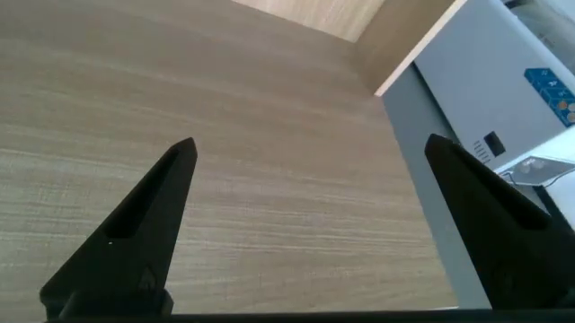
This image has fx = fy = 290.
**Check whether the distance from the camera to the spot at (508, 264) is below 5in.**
Yes.

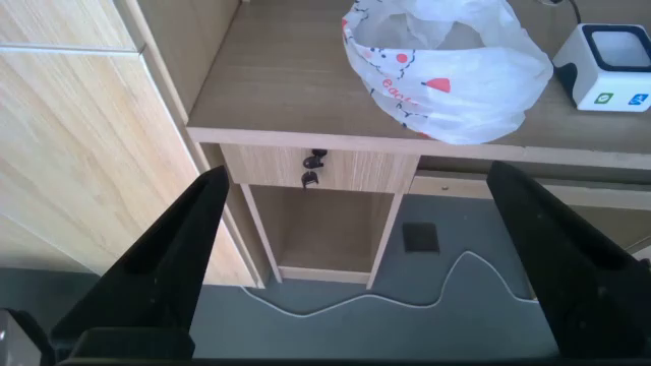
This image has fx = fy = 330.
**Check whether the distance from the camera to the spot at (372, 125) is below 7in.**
No.

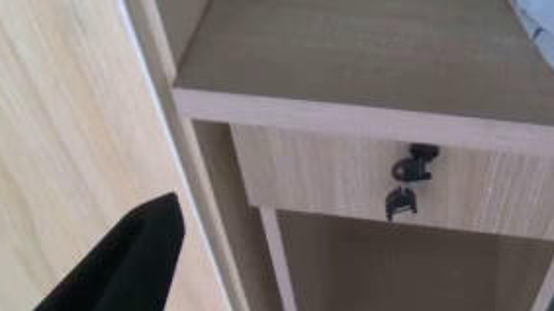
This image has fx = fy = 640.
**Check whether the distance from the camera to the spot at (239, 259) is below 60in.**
Yes.

